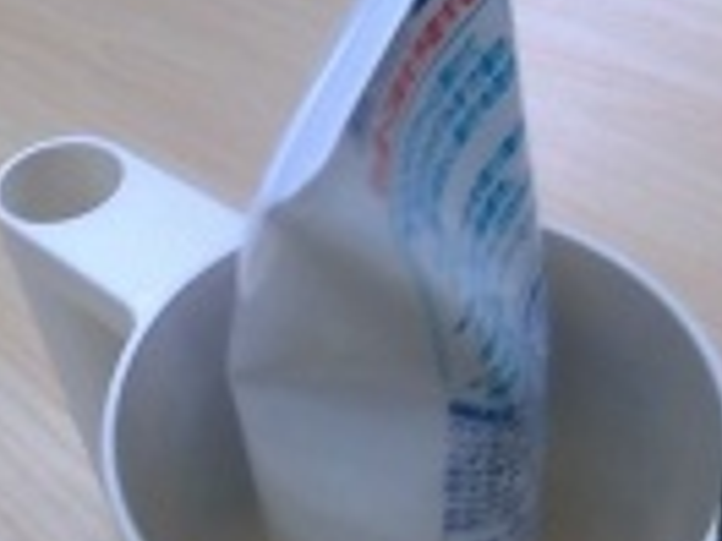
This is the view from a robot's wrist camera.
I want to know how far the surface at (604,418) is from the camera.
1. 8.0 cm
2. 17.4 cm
2.
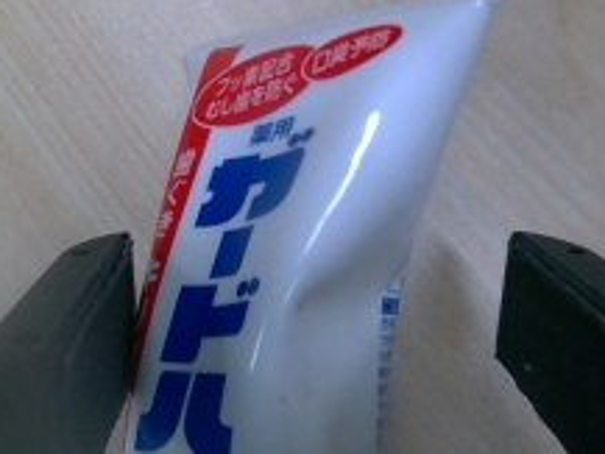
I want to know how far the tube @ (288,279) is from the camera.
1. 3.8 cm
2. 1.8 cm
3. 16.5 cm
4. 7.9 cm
4.
